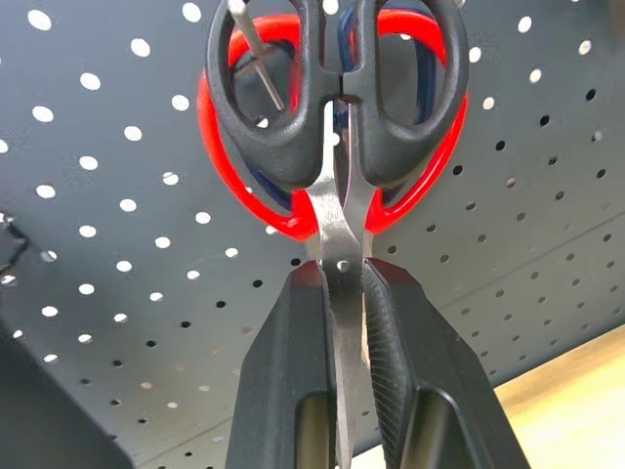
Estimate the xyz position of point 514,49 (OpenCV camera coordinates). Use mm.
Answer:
(86, -80, 163)

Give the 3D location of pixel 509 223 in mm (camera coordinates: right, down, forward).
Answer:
(107, -7, 209)

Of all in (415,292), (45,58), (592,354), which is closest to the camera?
(415,292)

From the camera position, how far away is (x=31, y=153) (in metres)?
0.150

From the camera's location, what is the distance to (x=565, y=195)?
0.207 metres

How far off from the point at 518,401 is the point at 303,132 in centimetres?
27.3

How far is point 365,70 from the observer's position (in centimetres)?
8.3

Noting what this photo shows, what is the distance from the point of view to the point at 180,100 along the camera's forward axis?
5.85 inches

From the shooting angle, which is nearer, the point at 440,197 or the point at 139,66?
the point at 139,66

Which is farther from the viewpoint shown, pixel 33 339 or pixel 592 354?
pixel 592 354

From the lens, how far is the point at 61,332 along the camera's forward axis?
0.196 meters

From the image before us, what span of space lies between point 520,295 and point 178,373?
8.42 inches

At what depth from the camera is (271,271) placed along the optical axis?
195mm

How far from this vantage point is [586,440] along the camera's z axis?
0.233 meters

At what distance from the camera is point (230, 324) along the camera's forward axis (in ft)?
0.685

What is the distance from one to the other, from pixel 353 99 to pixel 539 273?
204 millimetres

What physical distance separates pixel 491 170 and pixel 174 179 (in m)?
0.151

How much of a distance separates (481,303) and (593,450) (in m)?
0.108

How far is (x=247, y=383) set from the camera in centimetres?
6.6

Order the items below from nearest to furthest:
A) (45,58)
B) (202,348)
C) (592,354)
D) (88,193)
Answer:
(45,58) < (88,193) < (202,348) < (592,354)

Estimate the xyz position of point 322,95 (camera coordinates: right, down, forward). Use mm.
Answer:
(2, -31, 83)

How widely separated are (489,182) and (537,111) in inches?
1.50

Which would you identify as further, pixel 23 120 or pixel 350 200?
pixel 23 120
